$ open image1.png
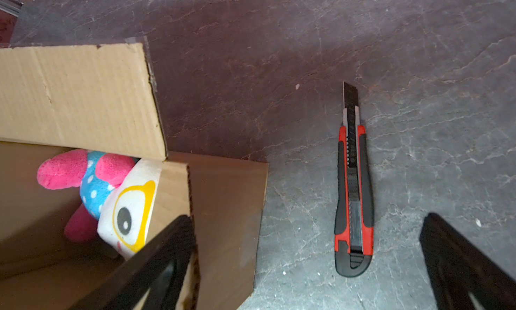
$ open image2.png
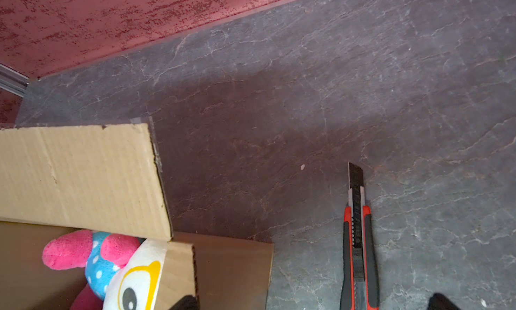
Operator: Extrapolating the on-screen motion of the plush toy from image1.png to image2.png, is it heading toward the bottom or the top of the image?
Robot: the bottom
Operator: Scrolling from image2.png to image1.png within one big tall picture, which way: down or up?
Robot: down
